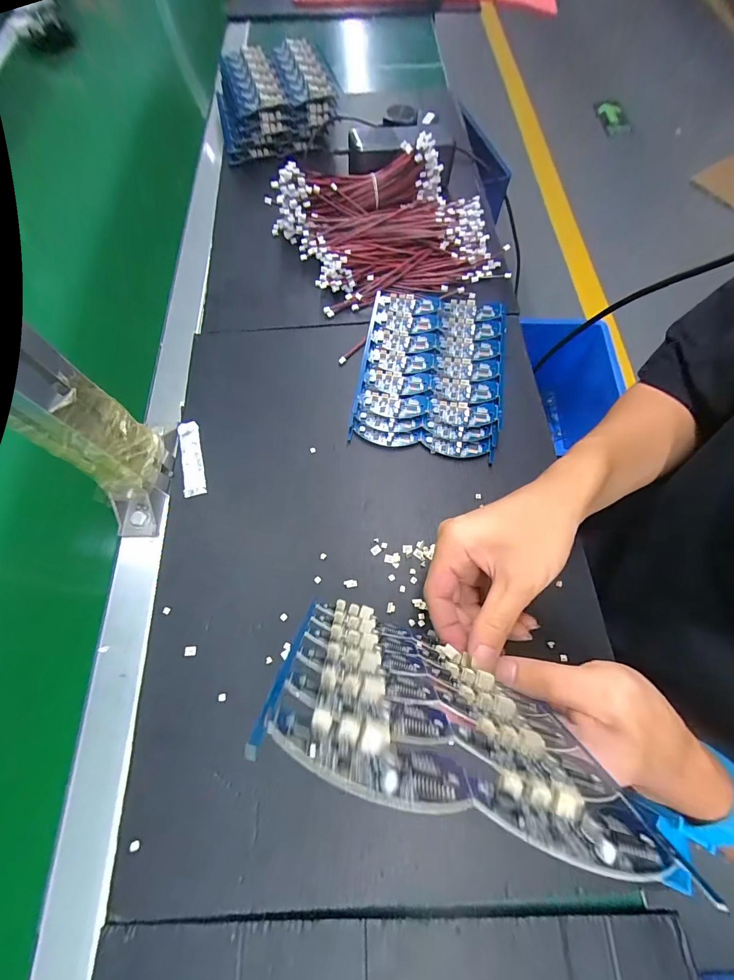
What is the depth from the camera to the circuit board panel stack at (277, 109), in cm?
53.6
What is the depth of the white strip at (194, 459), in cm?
35.6
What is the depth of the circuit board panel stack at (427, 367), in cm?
38.8
